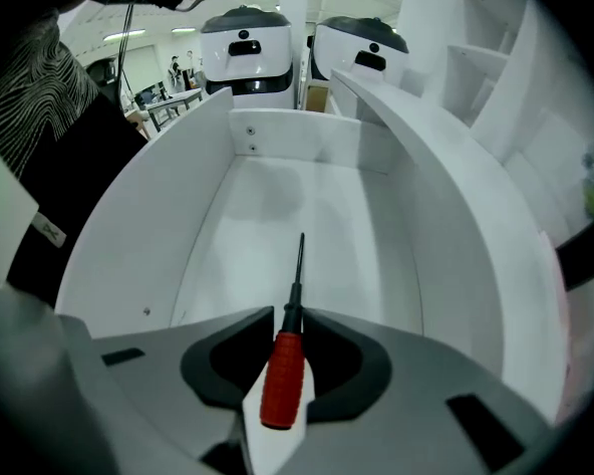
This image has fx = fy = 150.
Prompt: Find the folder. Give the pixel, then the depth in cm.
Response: I can't tell, because I don't see any folder.

